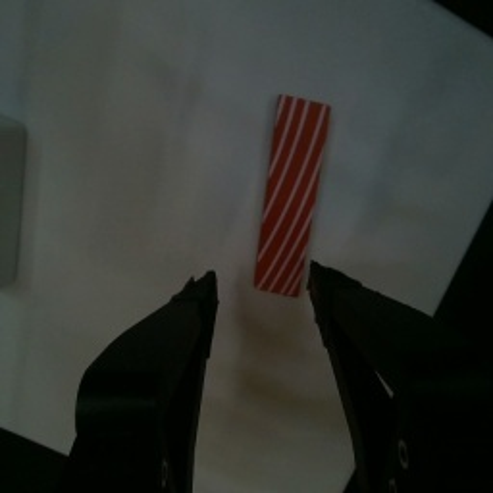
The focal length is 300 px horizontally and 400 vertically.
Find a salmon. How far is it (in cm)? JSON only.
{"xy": [299, 193], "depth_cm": 15.4}
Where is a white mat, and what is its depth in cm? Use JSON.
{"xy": [135, 116], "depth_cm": 15.4}
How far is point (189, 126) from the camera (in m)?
0.153
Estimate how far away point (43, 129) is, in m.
0.158
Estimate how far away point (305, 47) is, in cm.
14.1
